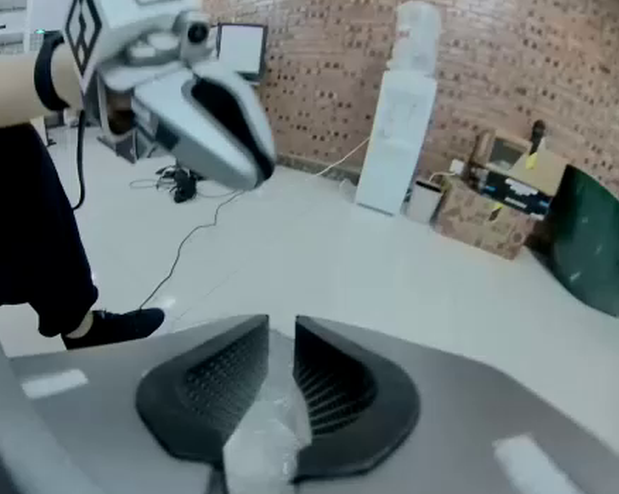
**How far back from the lens is the spot at pixel [420, 211]?
1: 411.6 cm
2: 732.6 cm
3: 129.9 cm
4: 231.2 cm**
3

**So how far away from us is the spot at pixel [361, 350] in this picture?
1: 13.7 cm
2: 7.9 cm**
2

**the camera and the spot at pixel [240, 30] more than 80 cm apart?
1: Yes
2: No**
1

